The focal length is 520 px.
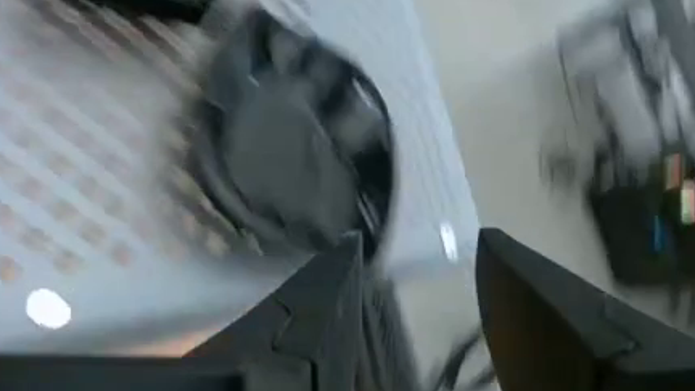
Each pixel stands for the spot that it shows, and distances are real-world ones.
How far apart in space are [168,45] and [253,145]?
0.057 m

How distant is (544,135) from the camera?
2.185 metres

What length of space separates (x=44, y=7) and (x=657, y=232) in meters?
2.304

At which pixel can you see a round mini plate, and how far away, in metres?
(290, 150), 0.193 metres

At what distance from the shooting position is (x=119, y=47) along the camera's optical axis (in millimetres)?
191

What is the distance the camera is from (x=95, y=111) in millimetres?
180

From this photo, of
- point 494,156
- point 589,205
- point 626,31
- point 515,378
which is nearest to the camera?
point 515,378

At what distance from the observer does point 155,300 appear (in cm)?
17.3

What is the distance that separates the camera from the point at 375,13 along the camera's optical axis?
279 millimetres

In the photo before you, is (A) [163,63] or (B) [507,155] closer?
(A) [163,63]

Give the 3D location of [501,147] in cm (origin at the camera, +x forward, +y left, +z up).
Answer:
(198.0, -59.2, 18.7)

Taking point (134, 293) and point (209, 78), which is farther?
point (209, 78)

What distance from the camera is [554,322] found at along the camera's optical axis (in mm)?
69

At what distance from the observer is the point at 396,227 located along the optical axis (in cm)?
24.3

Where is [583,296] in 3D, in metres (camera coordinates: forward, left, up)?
(0.073, -0.033, -0.014)

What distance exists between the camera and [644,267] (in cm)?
207.8

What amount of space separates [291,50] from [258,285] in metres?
0.093

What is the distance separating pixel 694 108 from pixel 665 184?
0.356 metres
